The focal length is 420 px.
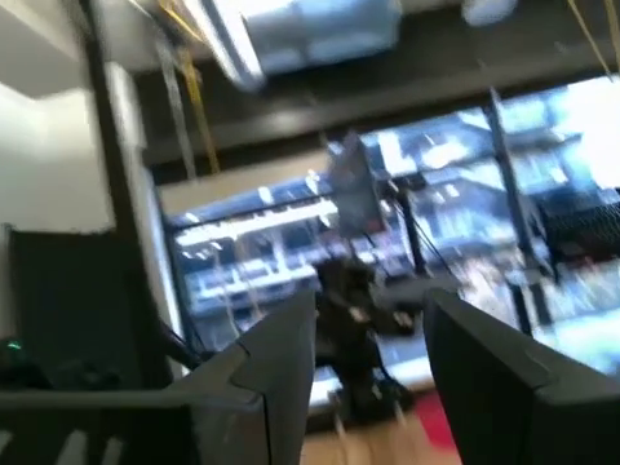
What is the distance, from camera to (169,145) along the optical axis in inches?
158.21

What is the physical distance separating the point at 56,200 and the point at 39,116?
0.760m

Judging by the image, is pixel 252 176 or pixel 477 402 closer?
pixel 477 402

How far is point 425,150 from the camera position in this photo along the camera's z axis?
3794 millimetres

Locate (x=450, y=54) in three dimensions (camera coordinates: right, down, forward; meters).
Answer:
(1.275, -1.613, 3.710)

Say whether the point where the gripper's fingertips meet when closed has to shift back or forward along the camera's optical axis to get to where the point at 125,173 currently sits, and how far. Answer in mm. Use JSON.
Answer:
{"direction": "forward", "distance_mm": 674}

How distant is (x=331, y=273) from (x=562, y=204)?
212.0 cm

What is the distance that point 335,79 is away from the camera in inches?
150.84

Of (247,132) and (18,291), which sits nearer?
(18,291)

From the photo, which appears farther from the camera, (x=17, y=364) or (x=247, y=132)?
(x=247, y=132)

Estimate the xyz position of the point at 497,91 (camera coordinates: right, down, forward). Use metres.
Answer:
(1.699, -1.278, 3.662)

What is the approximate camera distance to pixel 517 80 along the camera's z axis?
11.911 feet

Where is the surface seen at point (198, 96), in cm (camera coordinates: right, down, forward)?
(-103.9, -127.7, 397.4)

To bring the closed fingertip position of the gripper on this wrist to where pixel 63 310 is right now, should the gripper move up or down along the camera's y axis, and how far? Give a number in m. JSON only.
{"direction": "down", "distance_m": 0.547}

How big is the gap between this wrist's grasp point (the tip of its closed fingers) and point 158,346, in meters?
0.749

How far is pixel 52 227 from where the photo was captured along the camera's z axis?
11.863ft

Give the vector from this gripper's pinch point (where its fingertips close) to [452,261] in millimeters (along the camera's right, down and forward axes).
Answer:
(1259, 241, 3549)

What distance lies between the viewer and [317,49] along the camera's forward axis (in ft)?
11.761

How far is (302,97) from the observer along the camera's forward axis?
12.682ft

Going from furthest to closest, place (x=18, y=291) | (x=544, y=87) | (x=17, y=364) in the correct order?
(x=544, y=87)
(x=18, y=291)
(x=17, y=364)

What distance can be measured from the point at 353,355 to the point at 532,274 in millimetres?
2087

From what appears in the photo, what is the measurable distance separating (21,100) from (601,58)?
4986 millimetres

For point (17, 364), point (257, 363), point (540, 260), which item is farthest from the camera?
point (540, 260)

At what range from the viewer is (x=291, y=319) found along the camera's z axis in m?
0.085

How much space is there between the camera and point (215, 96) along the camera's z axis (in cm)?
396.6

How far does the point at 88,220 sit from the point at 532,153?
391.9 cm

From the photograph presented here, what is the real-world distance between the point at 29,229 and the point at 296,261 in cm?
216.4
